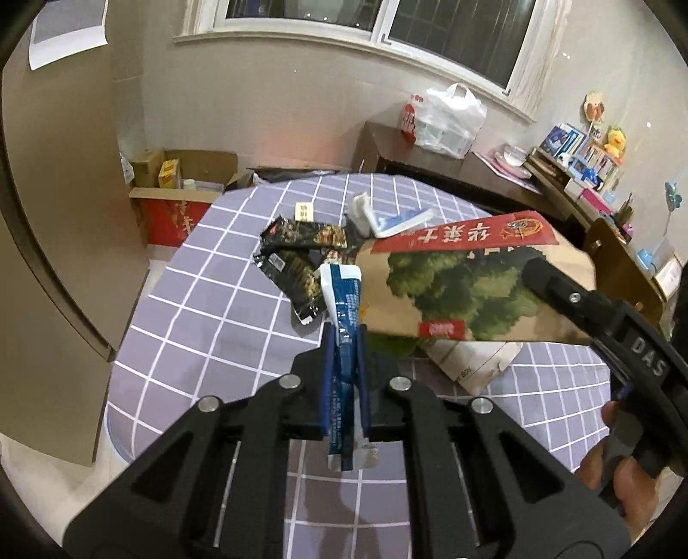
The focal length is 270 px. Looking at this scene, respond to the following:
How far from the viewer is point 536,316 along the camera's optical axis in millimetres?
118

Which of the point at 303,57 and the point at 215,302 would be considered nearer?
the point at 215,302

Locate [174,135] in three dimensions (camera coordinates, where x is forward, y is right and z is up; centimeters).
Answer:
(88.3, -75.5, 57.3)

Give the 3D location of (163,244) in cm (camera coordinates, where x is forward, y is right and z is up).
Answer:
(102.8, -85.4, 9.9)

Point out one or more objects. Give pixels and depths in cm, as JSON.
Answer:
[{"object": "paper bag", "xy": [473, 280], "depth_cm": 15.2}, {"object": "flattened brown paper", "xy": [473, 366], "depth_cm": 18.5}]

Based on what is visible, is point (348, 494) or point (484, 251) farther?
point (484, 251)

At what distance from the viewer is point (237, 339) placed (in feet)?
0.571

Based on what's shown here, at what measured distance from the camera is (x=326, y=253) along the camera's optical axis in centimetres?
23.1

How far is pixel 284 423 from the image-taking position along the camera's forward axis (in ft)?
0.209

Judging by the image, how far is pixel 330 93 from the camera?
85.0cm

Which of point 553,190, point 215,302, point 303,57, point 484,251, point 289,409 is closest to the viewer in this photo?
point 289,409

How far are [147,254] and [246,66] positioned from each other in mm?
854

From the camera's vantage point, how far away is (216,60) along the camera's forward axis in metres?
0.686

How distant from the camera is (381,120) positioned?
3.078 feet

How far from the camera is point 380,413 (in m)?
0.066

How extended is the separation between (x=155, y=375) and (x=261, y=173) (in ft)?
2.978

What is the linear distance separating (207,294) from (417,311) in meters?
0.159

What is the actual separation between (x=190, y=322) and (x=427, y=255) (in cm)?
17.9
